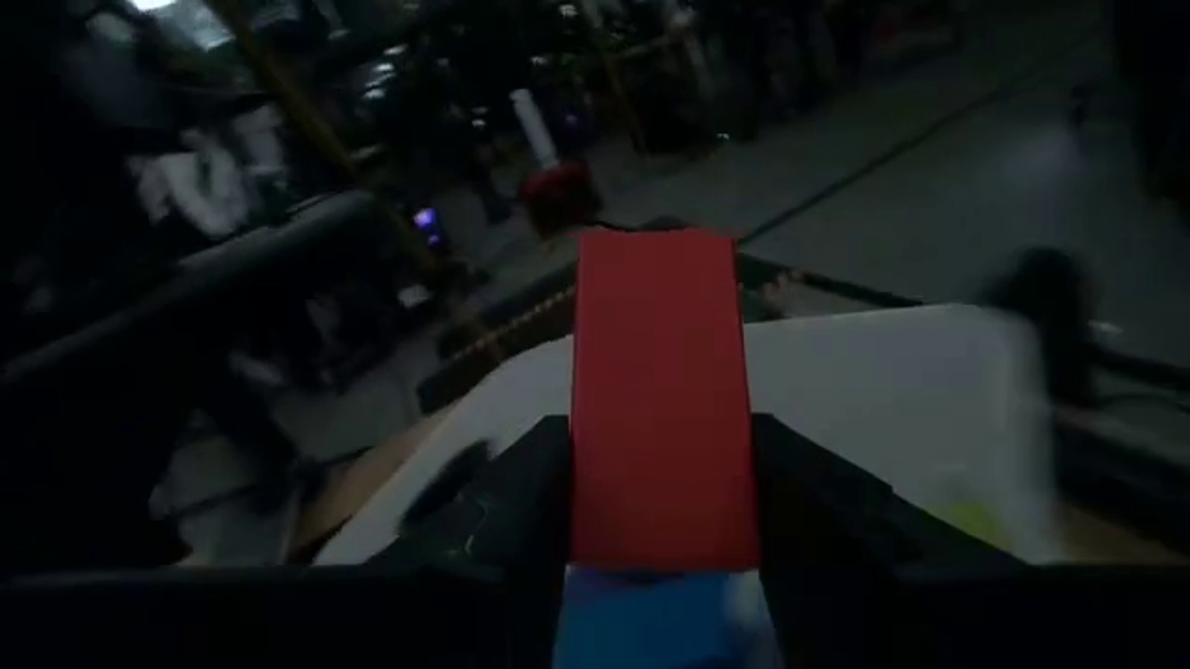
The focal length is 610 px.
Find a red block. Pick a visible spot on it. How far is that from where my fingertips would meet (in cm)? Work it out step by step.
Where the fingertips would meet: at (659, 439), depth ~ 10.9 cm
Red block: at (662, 511), depth ~ 8.7 cm
Forward = object depth - fingertip depth = 8.7 - 10.9 = -2.2 cm
Right of the fingertips ~ -0.2 cm
Down from the fingertips ~ 0.7 cm
Total distance = sqrt(forward**2 + right**2 + down**2) = sqrt((-2.2)**2 + (-0.2)**2 + 0.7**2) = 2.3 cm
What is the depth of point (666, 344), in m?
0.10
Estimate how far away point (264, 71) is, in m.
0.81
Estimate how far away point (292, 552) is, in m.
0.33
